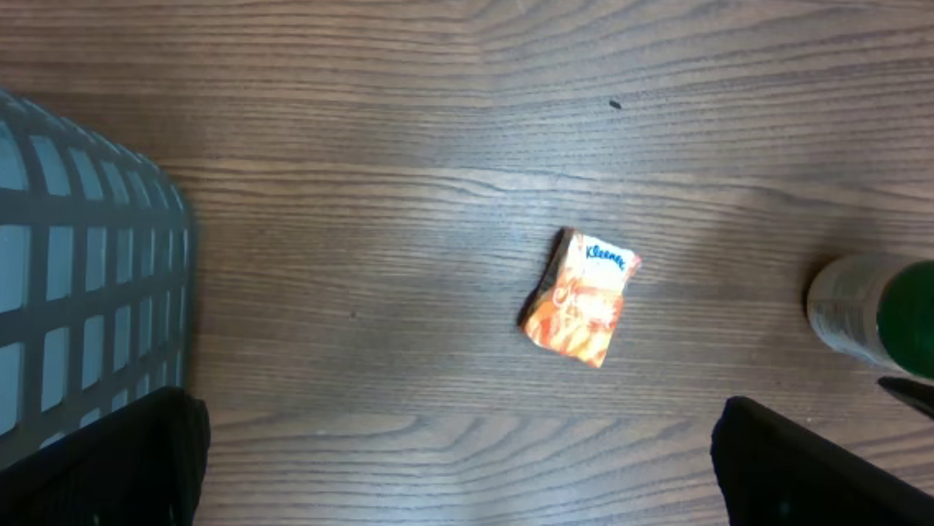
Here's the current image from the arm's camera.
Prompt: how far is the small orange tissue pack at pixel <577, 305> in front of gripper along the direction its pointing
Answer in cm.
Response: 20.1 cm.

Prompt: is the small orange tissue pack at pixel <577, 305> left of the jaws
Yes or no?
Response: No.

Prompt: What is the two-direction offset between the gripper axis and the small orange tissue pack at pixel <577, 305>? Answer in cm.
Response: Right by 7.3 cm and down by 11.1 cm.

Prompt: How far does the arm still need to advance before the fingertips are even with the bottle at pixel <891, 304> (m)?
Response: 0.175 m.

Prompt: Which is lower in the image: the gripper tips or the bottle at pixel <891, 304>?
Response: The gripper tips.

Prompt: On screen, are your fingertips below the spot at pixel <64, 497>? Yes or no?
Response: No.

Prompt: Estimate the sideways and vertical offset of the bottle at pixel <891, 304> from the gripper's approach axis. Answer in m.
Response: Right by 0.241 m and down by 0.093 m.

